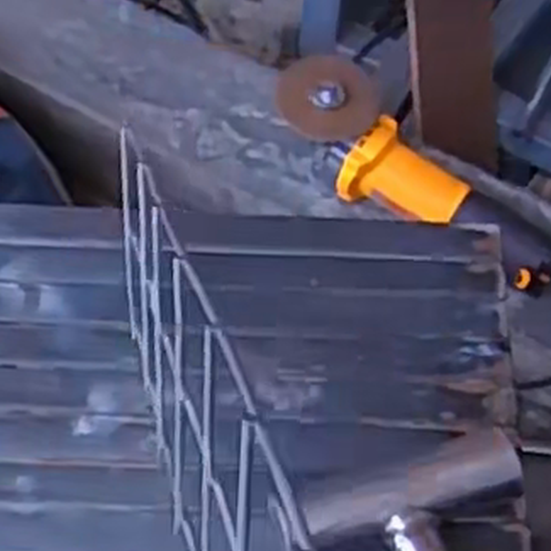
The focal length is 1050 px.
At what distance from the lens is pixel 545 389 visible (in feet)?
3.14

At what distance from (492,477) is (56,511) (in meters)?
0.22

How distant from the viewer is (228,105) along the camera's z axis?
1028 mm

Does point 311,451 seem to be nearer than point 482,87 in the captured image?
Yes

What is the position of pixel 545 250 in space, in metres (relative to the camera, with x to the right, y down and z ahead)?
(0.227, -0.021, 0.876)

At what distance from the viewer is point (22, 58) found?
1059 millimetres

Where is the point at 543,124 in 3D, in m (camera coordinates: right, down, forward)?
(0.328, -0.185, 1.273)

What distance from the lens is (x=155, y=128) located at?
0.99m

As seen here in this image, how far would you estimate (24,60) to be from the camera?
1.06 m

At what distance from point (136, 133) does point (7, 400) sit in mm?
482

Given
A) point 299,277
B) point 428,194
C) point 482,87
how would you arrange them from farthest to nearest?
point 482,87
point 428,194
point 299,277

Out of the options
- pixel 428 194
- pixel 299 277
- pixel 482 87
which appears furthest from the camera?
pixel 482 87

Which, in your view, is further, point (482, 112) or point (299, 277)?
point (482, 112)

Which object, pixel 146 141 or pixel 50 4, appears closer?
pixel 146 141

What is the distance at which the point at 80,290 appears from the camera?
58.8cm

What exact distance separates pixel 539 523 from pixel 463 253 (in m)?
0.45

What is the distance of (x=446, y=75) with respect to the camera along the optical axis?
3.945ft

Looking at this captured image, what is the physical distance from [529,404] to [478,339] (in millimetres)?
418

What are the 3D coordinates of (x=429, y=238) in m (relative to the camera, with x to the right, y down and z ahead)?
(0.091, -0.022, 0.616)

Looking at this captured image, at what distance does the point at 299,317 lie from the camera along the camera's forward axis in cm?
59.1

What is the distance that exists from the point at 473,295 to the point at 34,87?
0.60 m

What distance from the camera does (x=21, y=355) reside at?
0.57m

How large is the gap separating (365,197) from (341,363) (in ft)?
1.29
